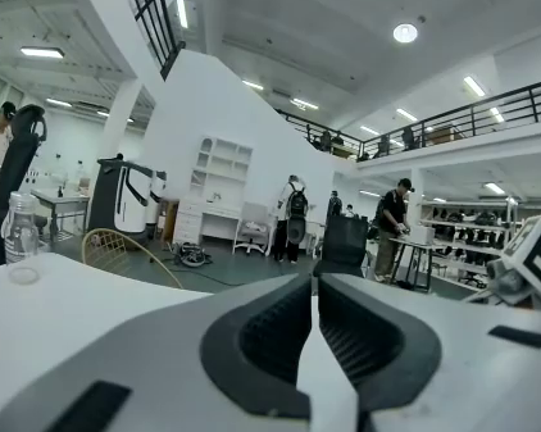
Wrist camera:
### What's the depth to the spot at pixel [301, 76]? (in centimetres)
590 centimeters

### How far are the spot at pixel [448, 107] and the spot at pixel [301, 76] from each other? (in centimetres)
567 centimeters

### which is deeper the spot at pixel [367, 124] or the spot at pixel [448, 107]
the spot at pixel [367, 124]

